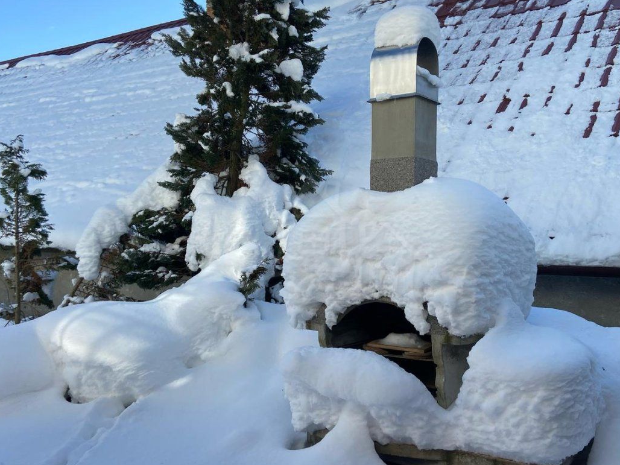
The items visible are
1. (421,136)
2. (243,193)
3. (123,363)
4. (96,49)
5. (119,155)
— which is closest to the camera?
(421,136)

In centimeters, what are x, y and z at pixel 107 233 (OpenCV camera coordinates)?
(-260, 1, 770)

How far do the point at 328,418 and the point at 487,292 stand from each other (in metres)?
1.38

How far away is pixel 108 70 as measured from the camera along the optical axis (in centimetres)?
1519

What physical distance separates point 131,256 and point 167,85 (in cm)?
652

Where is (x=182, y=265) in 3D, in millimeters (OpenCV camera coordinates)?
(-1611, 415, 7560)

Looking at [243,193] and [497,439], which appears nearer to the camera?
[497,439]

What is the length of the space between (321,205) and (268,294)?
128 inches

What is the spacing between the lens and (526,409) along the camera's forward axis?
3.25m

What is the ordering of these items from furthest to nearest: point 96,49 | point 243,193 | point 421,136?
point 96,49 → point 243,193 → point 421,136

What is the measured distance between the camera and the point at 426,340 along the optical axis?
421cm

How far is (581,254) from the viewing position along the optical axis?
534 centimetres

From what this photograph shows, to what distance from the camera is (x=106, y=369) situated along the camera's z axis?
504cm

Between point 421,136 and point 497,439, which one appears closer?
point 497,439

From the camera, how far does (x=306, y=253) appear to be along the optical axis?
4.13m

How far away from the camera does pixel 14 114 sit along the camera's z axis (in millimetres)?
14938

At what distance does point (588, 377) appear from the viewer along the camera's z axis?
333cm

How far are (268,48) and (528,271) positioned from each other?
200 inches

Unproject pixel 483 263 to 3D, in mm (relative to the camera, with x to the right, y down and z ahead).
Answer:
(1027, 186, 3467)

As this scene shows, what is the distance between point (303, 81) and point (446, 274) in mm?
5158

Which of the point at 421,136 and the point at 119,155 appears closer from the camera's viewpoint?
the point at 421,136

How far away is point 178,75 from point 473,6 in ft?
20.6

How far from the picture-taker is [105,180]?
9974mm
